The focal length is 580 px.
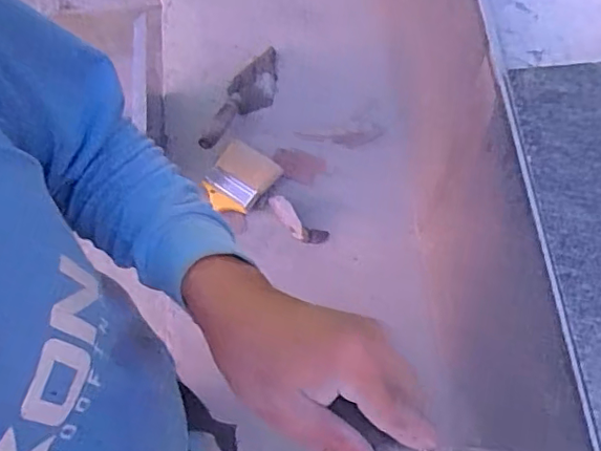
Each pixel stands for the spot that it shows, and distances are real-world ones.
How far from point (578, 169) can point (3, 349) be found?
1.443 ft

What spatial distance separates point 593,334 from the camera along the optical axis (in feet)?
1.430

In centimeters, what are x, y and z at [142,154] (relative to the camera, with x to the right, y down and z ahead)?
(-11.3, -5.0, 41.6)

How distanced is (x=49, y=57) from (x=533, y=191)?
37.5 cm

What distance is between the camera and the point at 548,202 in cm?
47.9

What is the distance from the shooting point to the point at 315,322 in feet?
1.009

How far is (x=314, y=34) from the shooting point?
1.073m

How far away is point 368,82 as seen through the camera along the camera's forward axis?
40.76 inches

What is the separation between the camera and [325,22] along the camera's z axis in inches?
41.90

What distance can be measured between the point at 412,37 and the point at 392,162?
0.213 metres

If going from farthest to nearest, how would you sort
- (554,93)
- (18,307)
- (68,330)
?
(554,93), (68,330), (18,307)

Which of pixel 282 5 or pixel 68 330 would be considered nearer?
pixel 68 330

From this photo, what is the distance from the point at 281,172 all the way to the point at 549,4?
1.578ft

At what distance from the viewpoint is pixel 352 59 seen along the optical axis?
1.046m

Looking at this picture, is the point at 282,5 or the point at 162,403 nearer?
the point at 162,403

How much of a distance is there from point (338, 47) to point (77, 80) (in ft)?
2.462

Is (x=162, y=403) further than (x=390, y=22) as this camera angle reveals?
No

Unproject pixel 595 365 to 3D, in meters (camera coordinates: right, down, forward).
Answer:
(0.216, 0.102, 0.428)

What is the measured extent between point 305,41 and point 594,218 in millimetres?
731

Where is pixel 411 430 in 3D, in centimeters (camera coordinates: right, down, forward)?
(5.5, 10.2, 29.1)

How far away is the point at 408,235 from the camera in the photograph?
0.919m

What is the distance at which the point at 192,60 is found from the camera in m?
1.103

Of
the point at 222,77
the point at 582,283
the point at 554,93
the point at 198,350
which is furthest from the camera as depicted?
the point at 222,77
